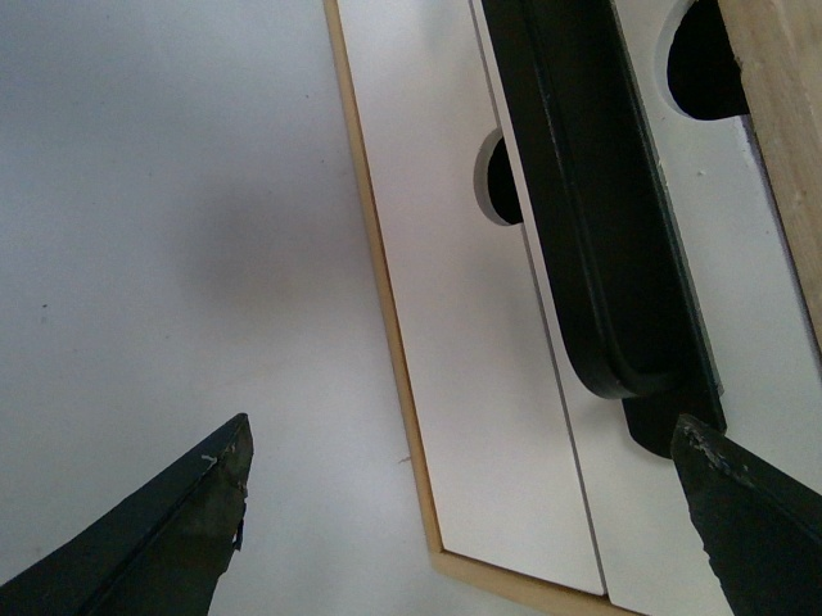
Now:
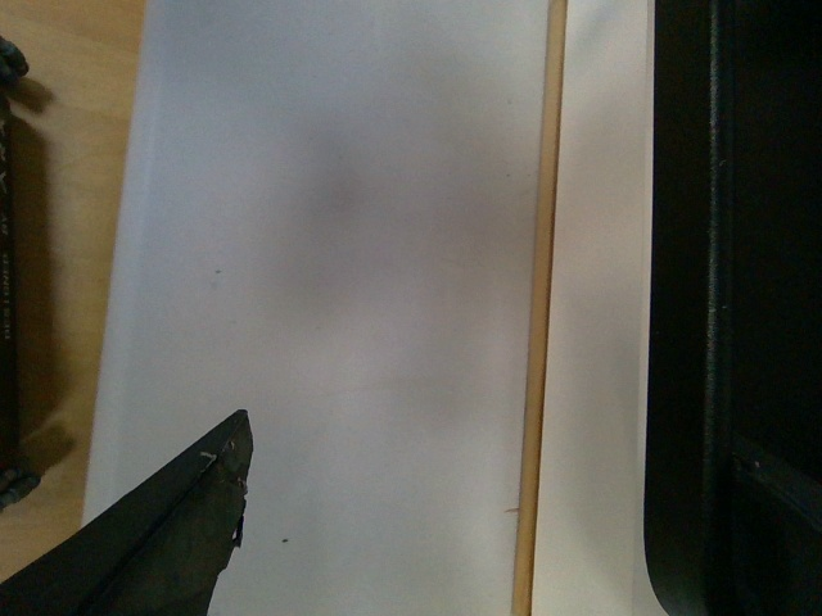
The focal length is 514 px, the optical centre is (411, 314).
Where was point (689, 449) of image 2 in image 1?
on the gripper
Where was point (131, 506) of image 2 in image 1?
on the gripper
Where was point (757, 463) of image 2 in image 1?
on the gripper
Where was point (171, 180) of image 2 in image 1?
out of view
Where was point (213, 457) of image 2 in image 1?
on the gripper
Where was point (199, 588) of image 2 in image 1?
on the gripper
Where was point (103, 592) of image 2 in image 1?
on the gripper
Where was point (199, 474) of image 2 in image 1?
on the gripper
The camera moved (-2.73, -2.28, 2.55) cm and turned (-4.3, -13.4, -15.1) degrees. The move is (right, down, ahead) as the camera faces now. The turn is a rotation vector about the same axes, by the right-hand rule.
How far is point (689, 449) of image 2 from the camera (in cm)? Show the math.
Same point in image 1: it moves with the camera, so can't triangulate
Depth ≈ 8.6 cm
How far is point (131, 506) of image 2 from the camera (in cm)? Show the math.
Same point in image 1: it moves with the camera, so can't triangulate
Depth ≈ 7.4 cm
